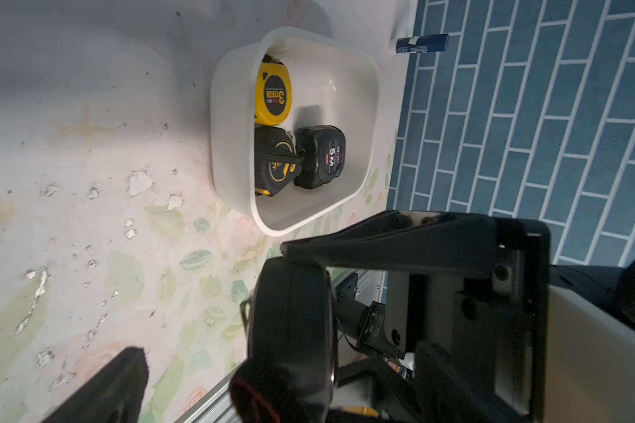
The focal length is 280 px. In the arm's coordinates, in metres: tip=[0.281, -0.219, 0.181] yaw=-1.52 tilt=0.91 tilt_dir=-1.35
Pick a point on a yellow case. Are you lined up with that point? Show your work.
Yellow case: pixel (273, 84)
Spot straight below the gripper: (87, 216)
Gap right in the image ≈ 0.158 m
Gap up in the image ≈ 0.078 m
Image right, in the arm's axes = (cos(yaw), sin(yaw)) = (cos(-1.52), sin(-1.52)) = (0.051, -0.999)
Image up, in the arm's axes = (-sin(yaw), cos(yaw)) = (0.999, 0.051)
Move = gap right × image right + gap up × image up = 0.158 × (0.051, -0.999) + 0.078 × (0.999, 0.051) = (0.086, -0.154) m
Goal = tip + move = (0.281, -0.219) + (0.086, -0.154) = (0.367, -0.373) m
Distance to move = √(0.086² + (-0.154)²) = 0.176 m
Lined up (within 0.02 m)? 0.176 ≥ 0.02, so no
